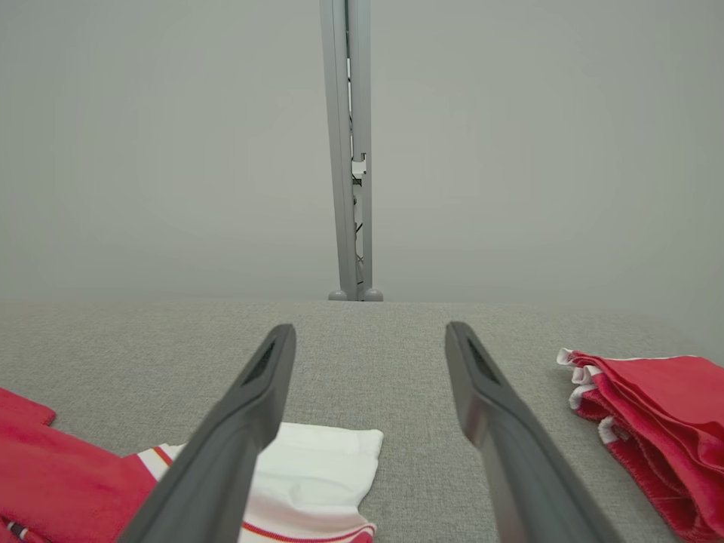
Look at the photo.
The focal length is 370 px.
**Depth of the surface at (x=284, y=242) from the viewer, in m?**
It's about 0.735 metres away.

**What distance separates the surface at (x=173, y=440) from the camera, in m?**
Depth: 0.253 metres.

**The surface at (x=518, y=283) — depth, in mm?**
Maybe 723 millimetres.

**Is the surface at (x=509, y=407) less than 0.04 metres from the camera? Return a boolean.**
False

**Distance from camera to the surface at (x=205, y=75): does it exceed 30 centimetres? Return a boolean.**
True

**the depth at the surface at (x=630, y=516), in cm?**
It's about 19.7 centimetres away.

